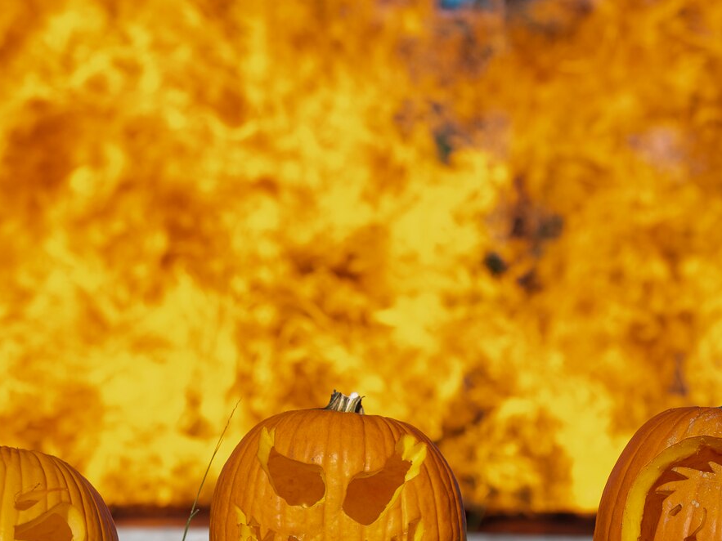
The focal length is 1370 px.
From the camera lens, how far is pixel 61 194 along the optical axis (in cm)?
766

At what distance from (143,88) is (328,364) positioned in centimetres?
179

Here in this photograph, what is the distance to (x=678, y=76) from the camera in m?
8.21

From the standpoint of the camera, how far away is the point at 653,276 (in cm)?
810

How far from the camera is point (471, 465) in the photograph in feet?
24.8

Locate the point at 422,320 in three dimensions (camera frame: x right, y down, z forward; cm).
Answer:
(33, 27, 730)

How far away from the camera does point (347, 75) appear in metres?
7.80

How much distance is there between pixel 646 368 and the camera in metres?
7.94

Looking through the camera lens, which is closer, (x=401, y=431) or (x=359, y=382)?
(x=401, y=431)

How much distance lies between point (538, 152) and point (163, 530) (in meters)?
3.33

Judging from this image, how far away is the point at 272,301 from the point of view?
736 cm

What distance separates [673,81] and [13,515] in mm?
5661

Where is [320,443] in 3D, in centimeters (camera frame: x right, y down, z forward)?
(-10, 46, 367)

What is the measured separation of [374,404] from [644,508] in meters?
3.48

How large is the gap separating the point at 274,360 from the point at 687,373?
2.34m

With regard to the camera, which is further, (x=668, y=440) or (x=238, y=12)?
(x=238, y=12)

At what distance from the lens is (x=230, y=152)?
7.32 metres

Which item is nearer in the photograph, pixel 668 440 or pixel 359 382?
pixel 668 440

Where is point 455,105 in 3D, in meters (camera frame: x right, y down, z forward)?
(0.59, -1.02, 8.40)

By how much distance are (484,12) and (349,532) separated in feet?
22.4

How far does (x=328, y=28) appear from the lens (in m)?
8.05
